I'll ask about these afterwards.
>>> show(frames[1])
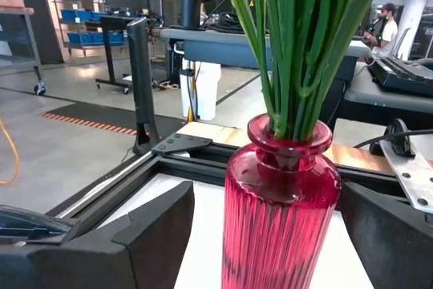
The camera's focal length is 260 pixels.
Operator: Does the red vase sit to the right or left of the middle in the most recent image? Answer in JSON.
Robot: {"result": "right"}
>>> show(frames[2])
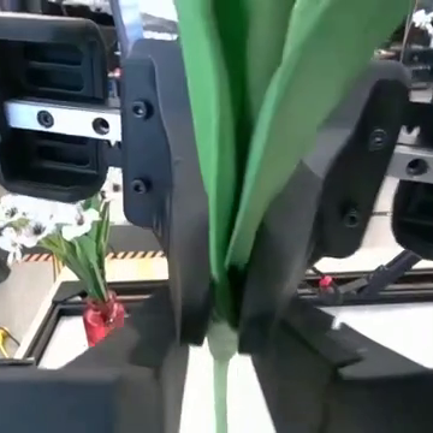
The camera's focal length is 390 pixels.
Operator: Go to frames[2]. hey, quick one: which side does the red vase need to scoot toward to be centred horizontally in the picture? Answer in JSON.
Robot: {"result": "right"}
